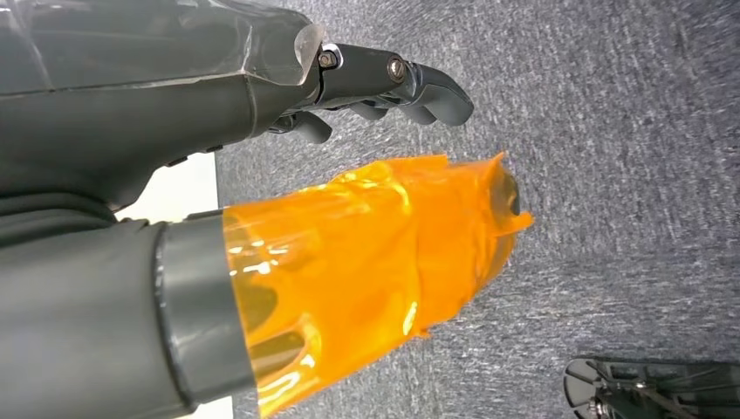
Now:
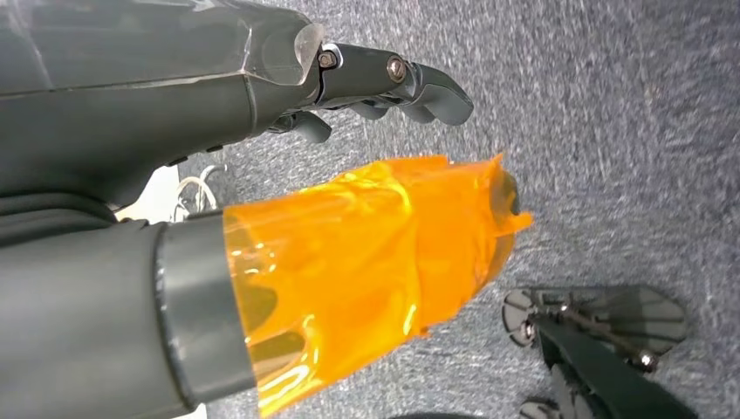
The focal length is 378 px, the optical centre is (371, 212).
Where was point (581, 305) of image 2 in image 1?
[659, 381]
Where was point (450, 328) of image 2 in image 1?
[504, 397]
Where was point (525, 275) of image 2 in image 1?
[588, 343]
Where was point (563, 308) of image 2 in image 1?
[638, 386]
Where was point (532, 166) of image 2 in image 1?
[590, 225]
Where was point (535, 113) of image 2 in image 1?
[590, 170]
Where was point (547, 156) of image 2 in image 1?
[607, 216]
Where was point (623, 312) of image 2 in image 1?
[712, 393]
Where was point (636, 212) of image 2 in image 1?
[717, 278]
